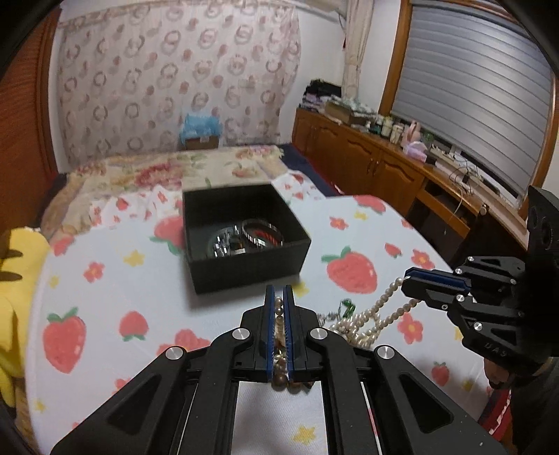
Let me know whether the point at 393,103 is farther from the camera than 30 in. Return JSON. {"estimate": true}
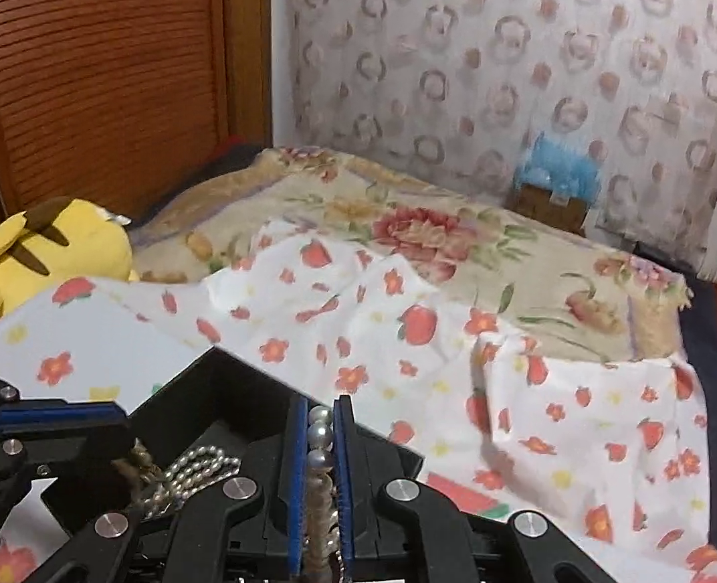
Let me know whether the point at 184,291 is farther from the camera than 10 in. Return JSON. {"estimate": true}
